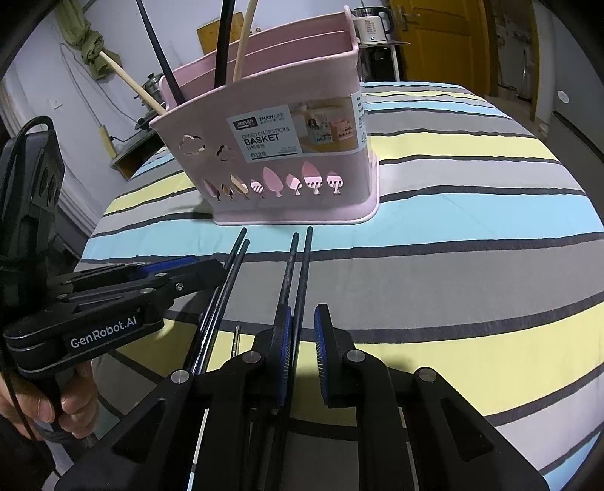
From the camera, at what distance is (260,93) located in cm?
9.5

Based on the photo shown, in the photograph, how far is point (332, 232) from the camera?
0.511ft

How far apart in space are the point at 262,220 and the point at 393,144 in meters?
0.147

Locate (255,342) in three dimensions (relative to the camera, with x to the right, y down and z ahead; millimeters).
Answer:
(-19, 37, 91)

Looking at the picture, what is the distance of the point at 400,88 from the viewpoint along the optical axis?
12.47 inches

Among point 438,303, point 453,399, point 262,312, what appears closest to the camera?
point 453,399

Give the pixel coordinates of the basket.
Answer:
[287,166]

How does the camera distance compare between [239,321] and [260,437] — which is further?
[239,321]

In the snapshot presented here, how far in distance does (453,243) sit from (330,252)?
0.264 ft

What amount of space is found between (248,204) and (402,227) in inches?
4.44

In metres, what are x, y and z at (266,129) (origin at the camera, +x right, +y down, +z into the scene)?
(-0.019, -0.068, 0.114)

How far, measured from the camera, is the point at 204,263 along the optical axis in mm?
142

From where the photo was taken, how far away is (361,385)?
2.54 inches

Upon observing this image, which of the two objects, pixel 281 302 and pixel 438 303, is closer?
pixel 438 303

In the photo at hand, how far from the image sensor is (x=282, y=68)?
0.081 meters

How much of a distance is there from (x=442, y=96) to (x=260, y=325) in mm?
401

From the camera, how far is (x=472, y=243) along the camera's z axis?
117mm

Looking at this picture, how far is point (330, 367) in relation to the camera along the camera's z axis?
0.074 meters
